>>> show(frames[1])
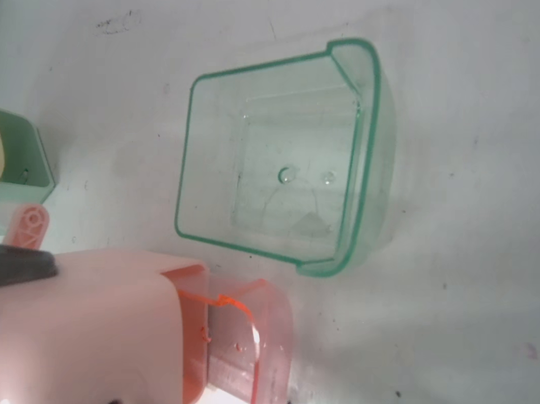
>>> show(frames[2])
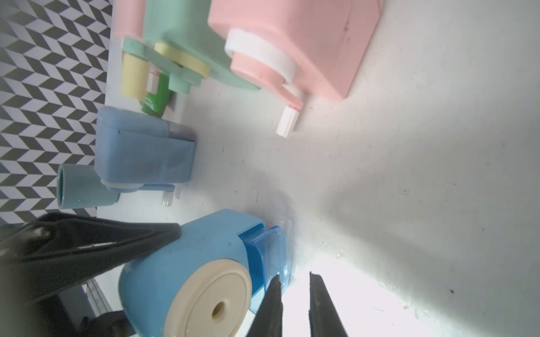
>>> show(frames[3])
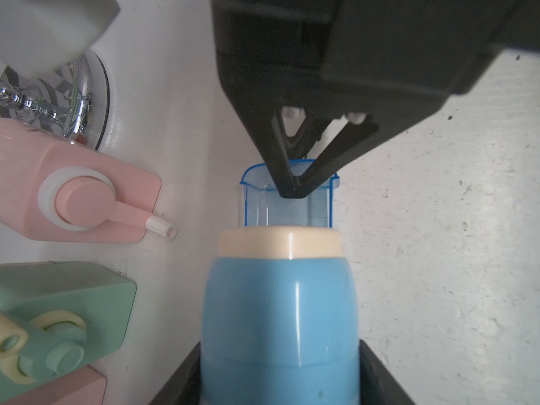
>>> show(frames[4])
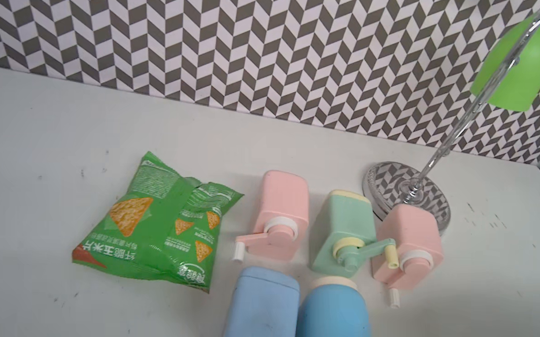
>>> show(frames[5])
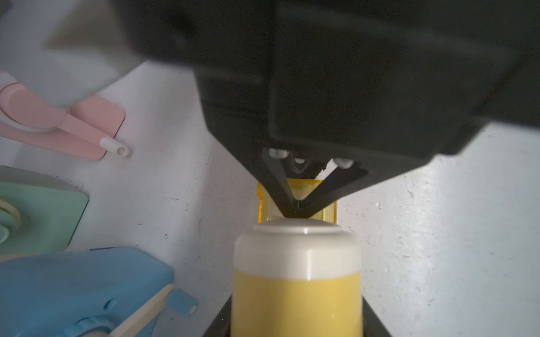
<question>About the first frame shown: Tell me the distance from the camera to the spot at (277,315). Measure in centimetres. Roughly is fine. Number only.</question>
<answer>12</answer>
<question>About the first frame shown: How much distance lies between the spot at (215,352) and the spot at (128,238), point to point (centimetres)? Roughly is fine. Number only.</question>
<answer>7</answer>
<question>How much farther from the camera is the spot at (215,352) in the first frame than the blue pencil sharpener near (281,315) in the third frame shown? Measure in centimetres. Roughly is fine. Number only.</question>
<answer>6</answer>
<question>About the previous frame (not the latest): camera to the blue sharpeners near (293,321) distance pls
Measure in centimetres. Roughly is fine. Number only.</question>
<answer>24</answer>
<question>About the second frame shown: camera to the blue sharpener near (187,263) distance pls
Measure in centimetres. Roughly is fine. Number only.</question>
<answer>11</answer>
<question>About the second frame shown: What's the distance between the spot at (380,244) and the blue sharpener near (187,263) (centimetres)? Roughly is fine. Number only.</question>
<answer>12</answer>
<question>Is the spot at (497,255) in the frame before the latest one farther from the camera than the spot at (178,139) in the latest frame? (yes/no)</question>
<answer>Yes.</answer>
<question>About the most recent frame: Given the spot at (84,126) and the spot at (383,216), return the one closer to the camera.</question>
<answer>spot at (383,216)</answer>
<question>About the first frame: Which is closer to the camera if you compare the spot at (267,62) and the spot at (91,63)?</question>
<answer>spot at (267,62)</answer>
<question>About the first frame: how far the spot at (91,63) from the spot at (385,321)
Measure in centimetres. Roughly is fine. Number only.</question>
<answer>18</answer>
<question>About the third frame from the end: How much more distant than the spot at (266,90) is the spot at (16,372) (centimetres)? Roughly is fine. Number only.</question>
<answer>4</answer>
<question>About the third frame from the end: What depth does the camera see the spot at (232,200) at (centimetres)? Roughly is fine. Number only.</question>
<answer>17</answer>
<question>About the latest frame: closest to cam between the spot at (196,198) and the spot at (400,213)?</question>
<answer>spot at (400,213)</answer>
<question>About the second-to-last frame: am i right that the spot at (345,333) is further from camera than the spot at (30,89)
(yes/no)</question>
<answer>No.</answer>
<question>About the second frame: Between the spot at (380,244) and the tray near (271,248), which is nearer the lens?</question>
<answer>spot at (380,244)</answer>
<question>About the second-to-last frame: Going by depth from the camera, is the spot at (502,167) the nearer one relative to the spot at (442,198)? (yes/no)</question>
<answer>No.</answer>
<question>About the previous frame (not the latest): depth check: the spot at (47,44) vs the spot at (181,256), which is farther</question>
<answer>spot at (47,44)</answer>
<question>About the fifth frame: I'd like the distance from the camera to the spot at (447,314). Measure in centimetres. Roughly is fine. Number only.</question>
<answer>12</answer>
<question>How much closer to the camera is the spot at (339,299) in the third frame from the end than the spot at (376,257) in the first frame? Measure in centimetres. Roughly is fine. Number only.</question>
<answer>4</answer>
